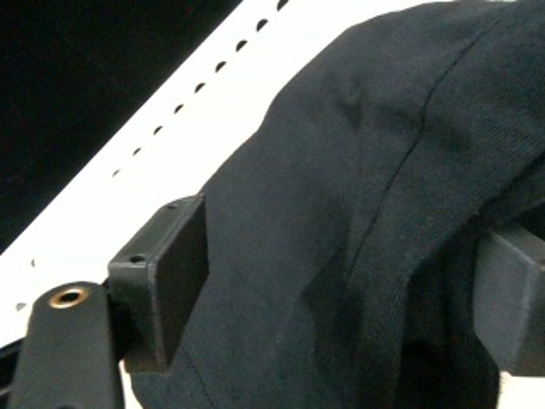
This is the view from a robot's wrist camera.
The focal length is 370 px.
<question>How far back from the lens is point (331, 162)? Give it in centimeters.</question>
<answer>It's about 16.4 cm away.</answer>
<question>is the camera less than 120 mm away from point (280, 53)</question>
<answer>No</answer>
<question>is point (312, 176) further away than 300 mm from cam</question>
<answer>No</answer>
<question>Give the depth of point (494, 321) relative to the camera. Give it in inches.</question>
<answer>Its depth is about 3.0 in.</answer>
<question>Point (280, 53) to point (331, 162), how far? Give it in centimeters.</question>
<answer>About 8.2 cm apart.</answer>
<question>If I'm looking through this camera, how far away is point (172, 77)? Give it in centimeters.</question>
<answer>Around 18.6 cm.</answer>
